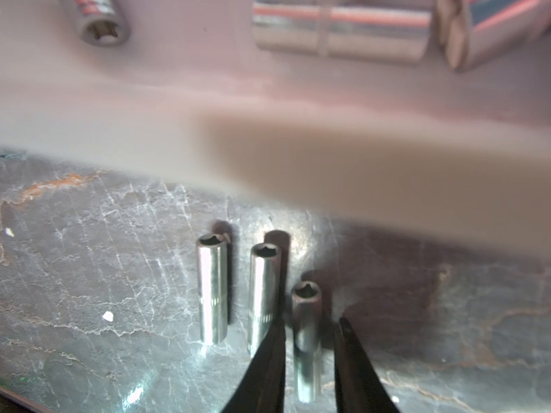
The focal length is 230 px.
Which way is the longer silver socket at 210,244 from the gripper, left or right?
left

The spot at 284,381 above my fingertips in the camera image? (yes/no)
no

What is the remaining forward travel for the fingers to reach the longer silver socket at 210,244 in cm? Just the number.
1.5

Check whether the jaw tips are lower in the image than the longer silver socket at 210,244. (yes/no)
yes

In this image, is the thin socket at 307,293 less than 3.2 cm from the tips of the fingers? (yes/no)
yes

